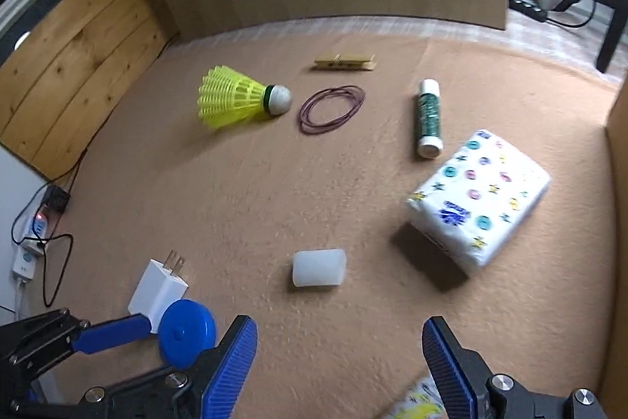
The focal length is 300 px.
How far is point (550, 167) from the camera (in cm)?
16.5
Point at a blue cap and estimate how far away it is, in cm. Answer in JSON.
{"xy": [188, 330], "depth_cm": 18.0}
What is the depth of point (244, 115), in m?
0.25
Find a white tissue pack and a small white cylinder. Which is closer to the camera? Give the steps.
White tissue pack: pixel (471, 206), depth ≈ 14.4 cm
Small white cylinder: pixel (321, 268), depth ≈ 17.3 cm
Comparison: 14.4 < 17.3
Answer: white tissue pack
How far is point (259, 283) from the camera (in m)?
0.19
